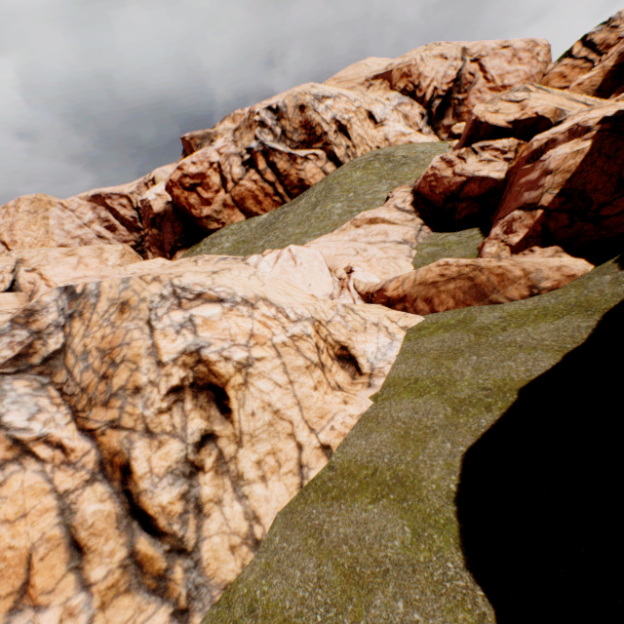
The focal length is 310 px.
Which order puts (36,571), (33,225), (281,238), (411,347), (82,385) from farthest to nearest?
(33,225) > (281,238) > (411,347) > (82,385) > (36,571)

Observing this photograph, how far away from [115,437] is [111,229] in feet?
238

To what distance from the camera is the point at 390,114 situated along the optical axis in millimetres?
53031

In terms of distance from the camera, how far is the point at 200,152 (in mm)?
46500

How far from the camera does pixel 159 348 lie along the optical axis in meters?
7.36

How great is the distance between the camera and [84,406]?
718cm

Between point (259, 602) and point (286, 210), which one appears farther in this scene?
point (286, 210)

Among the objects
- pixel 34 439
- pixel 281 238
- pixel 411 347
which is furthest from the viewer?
pixel 281 238

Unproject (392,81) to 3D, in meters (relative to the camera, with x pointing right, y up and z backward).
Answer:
(14.32, 41.06, -55.56)

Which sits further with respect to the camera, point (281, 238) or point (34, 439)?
point (281, 238)

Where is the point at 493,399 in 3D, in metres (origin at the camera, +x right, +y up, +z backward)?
(4.27, -2.05, -7.33)

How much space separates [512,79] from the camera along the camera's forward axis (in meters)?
54.1

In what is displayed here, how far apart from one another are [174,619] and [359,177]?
3853 centimetres

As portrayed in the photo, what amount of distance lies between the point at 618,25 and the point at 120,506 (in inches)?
3116

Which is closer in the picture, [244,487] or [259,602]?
[259,602]

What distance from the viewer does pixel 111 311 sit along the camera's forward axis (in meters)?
8.02

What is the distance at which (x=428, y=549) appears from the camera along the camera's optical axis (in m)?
5.27

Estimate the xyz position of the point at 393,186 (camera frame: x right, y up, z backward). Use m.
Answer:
(8.11, 12.49, -31.09)

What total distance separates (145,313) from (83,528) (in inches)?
178

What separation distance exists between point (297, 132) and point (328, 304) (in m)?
42.6

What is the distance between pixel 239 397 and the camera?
7641 millimetres

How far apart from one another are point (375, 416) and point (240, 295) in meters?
5.07

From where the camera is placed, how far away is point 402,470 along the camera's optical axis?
267 inches
